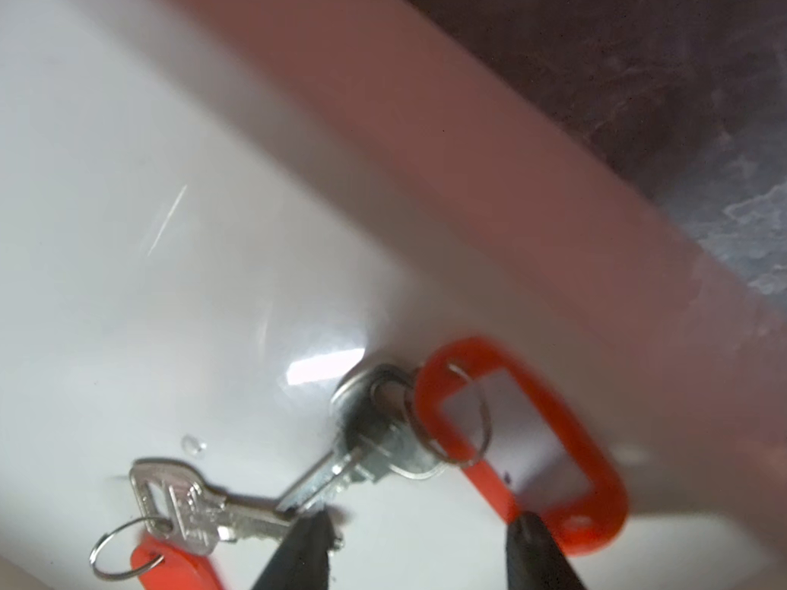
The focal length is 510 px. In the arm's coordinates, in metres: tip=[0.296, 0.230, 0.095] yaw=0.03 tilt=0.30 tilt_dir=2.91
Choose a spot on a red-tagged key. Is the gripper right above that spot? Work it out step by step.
Red-tagged key: at (543, 468)
Where the gripper would land: (426, 506)
Offset right in the image: about 0.021 m
Offset up in the image: about 0.015 m
Image right, in the arm's axes = (cos(yaw), sin(yaw)) = (cos(0.03), sin(0.03)) = (1.000, 0.030)
Image up, in the arm's axes = (-sin(yaw), cos(yaw)) = (-0.030, 1.000)
Move = offset right * image right + offset up * image up = 0.021 * (1.000, 0.030) + 0.015 * (-0.030, 1.000) = (0.021, 0.016) m
Target = tip + move = (0.296, 0.230) + (0.021, 0.016) = (0.317, 0.246) m
Distance to move = sqrt(0.021^2 + 0.016^2) = 0.026 m
Lined up (within 0.02 m)? 0.026 >= 0.02, so no
